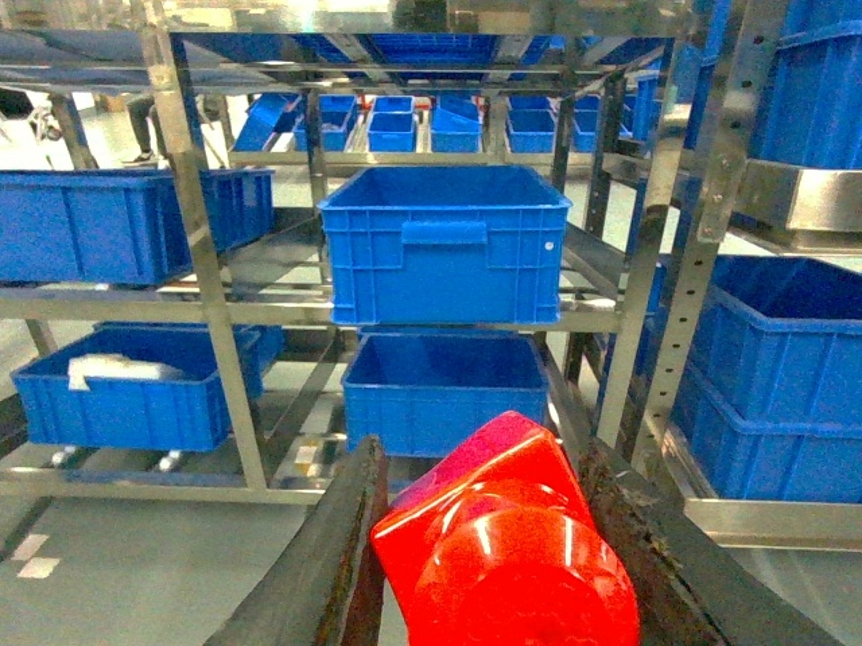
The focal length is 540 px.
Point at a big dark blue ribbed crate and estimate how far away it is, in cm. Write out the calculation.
Location: (455, 242)
Opposite edges: (330, 246), (561, 244)
Size in the image = √((561 − 330)² + (246 − 244)²) = 231 px
True size ≈ 29.9 cm
Depth = focal length × true size / size in the image = 540 × 29.9 / 231 = 69.9 cm
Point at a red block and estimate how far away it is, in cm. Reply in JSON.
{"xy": [492, 552], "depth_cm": 6.8}
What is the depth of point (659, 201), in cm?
74.7
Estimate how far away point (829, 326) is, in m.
0.756
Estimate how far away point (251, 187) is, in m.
1.341
